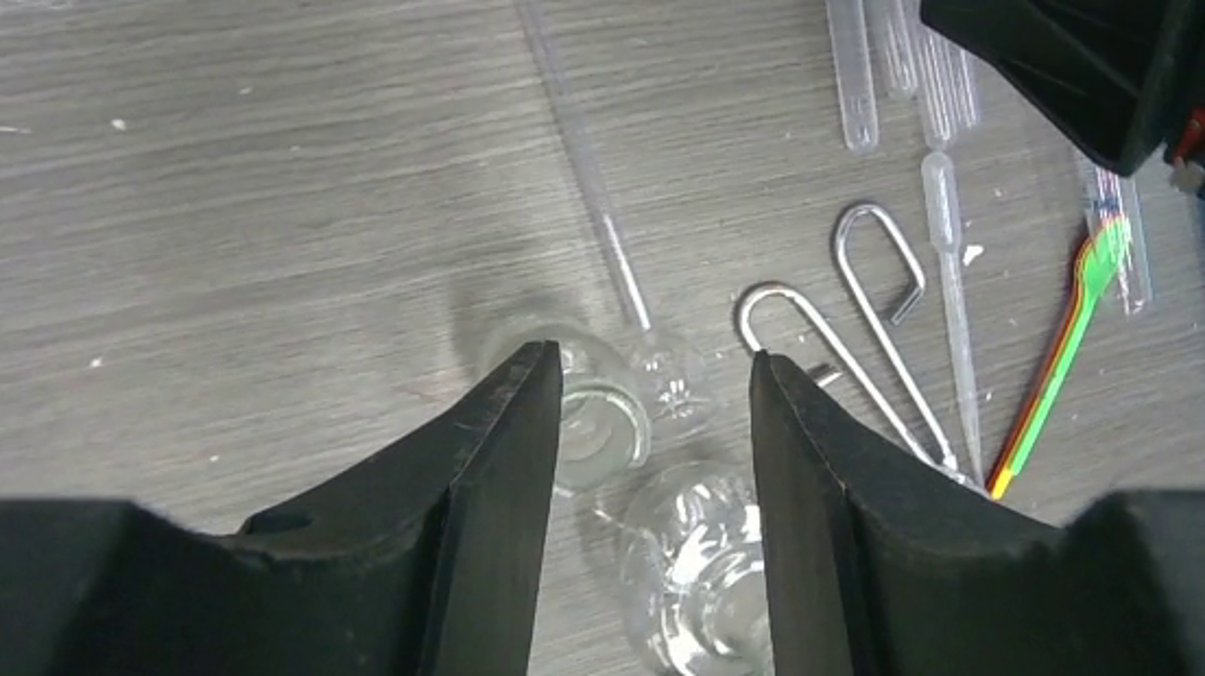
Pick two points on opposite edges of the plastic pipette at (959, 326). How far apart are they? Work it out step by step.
Physical span: about 13.9 cm
Endpoints: (935, 153), (981, 474)
Span in the image = sqrt((981 - 935)^2 + (474 - 153)^2) = 324 px
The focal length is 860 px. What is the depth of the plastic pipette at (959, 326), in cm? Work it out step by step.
Distance = focal length * physical span / span in the image = 860 * 13.9 / 324 = 36.9 cm
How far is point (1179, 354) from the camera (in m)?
0.40
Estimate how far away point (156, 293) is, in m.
0.26
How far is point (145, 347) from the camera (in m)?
0.26
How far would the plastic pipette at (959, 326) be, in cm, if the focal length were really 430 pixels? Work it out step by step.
Distance = focal length * physical span / span in the image = 430 * 13.9 / 324 = 18.4 cm
